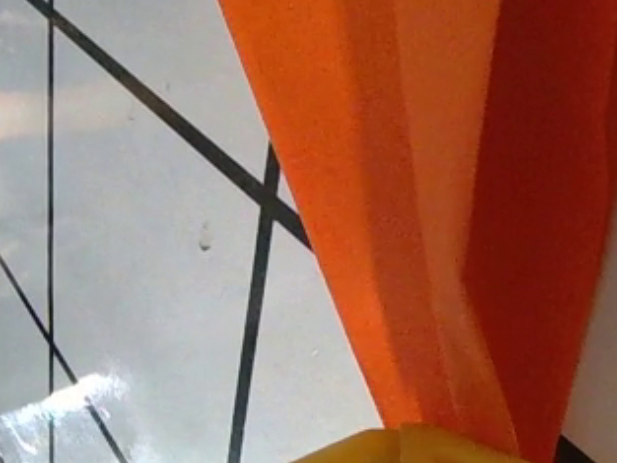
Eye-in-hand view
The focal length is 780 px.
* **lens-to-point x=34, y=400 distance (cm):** 27
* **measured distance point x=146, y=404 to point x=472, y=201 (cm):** 12
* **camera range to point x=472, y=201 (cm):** 8
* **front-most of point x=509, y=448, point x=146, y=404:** point x=509, y=448
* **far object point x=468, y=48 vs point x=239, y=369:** point x=239, y=369
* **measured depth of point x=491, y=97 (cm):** 8
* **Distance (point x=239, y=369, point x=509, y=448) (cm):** 7
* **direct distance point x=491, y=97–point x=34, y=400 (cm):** 23
